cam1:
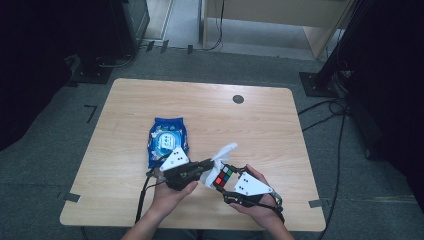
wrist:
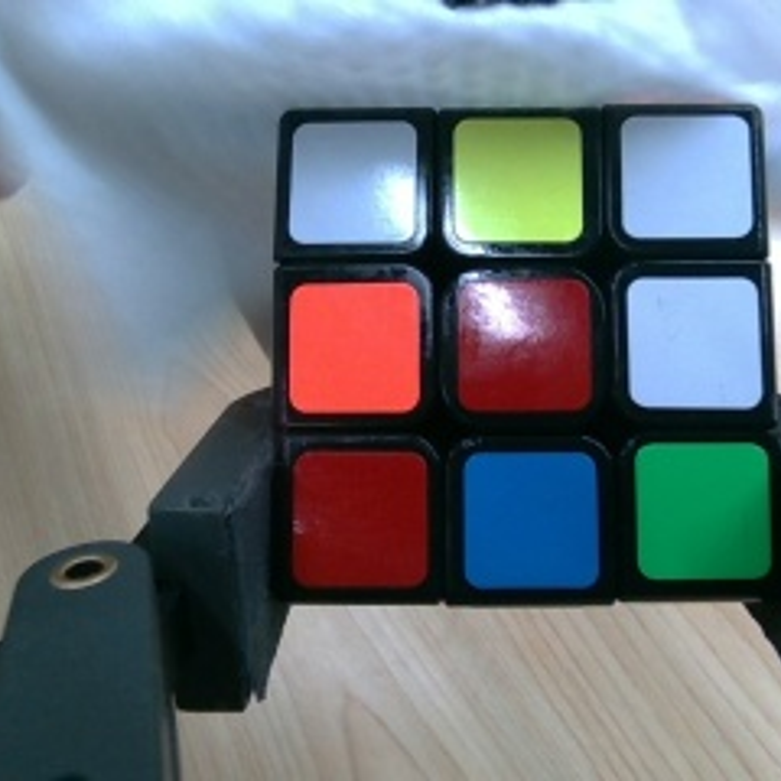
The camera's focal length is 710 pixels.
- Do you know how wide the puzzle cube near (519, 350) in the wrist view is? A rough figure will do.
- Roughly 0.06 metres.
